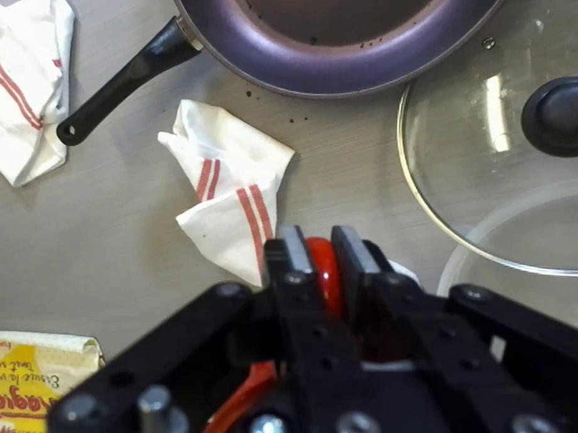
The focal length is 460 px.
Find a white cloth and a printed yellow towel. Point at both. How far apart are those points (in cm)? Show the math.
White cloth: pixel (11, 98), depth ≈ 62.2 cm
Printed yellow towel: pixel (2, 372), depth ≈ 93.6 cm
Difference across the image ≈ 51.0 cm
Depth difference = 93.6 − 62.2 = 31.4 cm
Total distance = √(difference across the image² + depth difference²) = √(51.0² + 31.4²) = 59.9 cm
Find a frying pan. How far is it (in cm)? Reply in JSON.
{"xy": [319, 38], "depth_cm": 46.1}
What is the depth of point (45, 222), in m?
0.722
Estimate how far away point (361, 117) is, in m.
0.471
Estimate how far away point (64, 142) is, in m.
0.525
